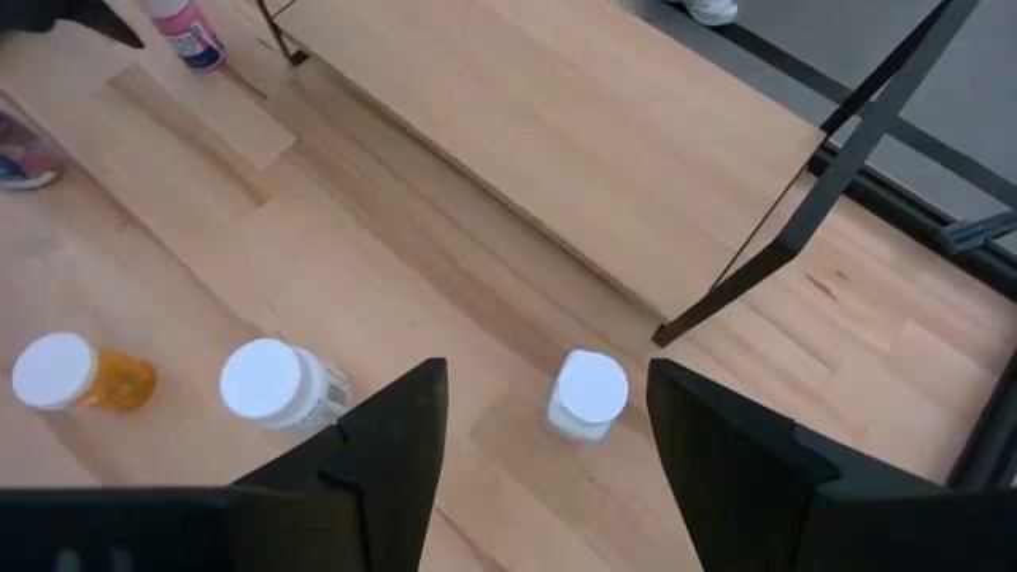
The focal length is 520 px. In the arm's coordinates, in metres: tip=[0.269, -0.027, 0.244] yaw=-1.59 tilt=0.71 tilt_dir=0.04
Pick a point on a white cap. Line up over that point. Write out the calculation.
White cap: at (591, 383)
Spot straight below the gripper: (535, 446)
Gap right in the picture ~ 0.030 m
Gap up in the picture ~ 0.030 m
Picture right, in the arm's axes = (cos(yaw), sin(yaw)) = (cos(-1.59), sin(-1.59)) = (-0.019, -1.000)
Picture up, in the arm's axes = (-sin(yaw), cos(yaw)) = (1.000, -0.019)
Move = gap right * picture right + gap up * picture up = 0.030 * (-0.019, -1.000) + 0.030 * (1.000, -0.019) = (0.029, -0.031) m
New position = tip + move = (0.269, -0.027) + (0.029, -0.031) = (0.298, -0.058) m
Length of the move = sqrt(0.029**2 + (-0.031)**2) = 0.042 m
Lined up before moving (within 0.02 m)? 0.042 >= 0.02, so no
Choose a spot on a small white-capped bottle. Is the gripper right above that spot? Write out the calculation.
Small white-capped bottle: at (283, 390)
Spot straight below the gripper: (535, 446)
Gap right in the picture ~ -0.134 m
Gap up in the picture ~ 0.022 m
Picture right, in the arm's axes = (cos(yaw), sin(yaw)) = (cos(-1.59), sin(-1.59)) = (-0.019, -1.000)
Picture up, in the arm's axes = (-sin(yaw), cos(yaw)) = (1.000, -0.019)
Move = gap right * picture right + gap up * picture up = -0.134 * (-0.019, -1.000) + 0.022 * (1.000, -0.019) = (0.025, 0.134) m
New position = tip + move = (0.269, -0.027) + (0.025, 0.134) = (0.294, 0.107) m
Length of the move = sqrt(0.025**2 + 0.134**2) = 0.136 m
Lined up (within 0.02 m)? 0.136 >= 0.02, so no
